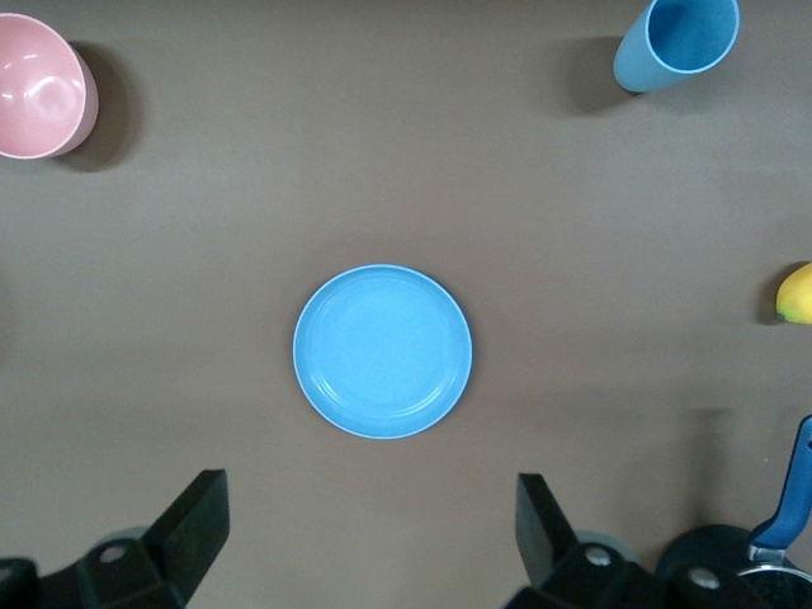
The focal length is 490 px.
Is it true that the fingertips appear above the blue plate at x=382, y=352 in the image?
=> no
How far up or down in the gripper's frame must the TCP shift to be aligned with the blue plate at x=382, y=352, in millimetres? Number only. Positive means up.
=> -39
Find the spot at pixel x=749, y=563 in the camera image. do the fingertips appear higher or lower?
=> higher
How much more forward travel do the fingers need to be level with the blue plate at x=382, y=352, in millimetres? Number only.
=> 401
